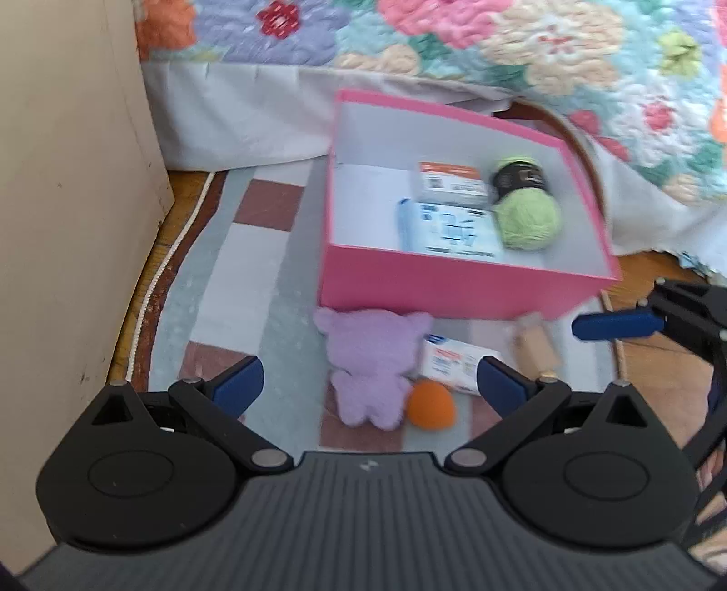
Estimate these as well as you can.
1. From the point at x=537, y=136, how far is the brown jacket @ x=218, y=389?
There isn't a brown jacket in this view.
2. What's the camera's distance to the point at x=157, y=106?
It's about 28.2cm away.
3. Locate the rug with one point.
x=254, y=291
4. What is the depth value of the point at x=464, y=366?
Somewhere near 28.9cm.
